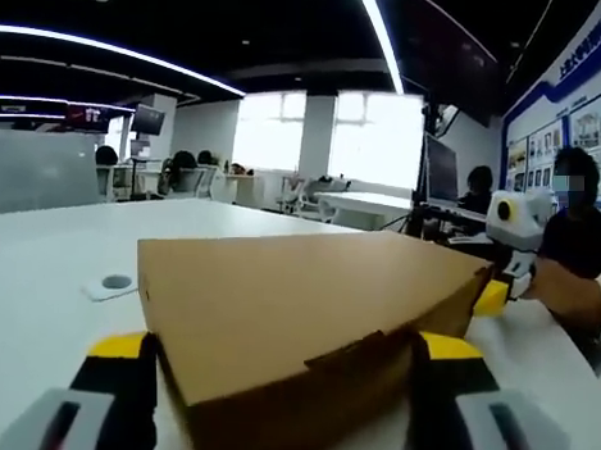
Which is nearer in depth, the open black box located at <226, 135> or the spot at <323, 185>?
No open black box in view.
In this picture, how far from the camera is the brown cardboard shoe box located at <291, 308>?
4.5 in.
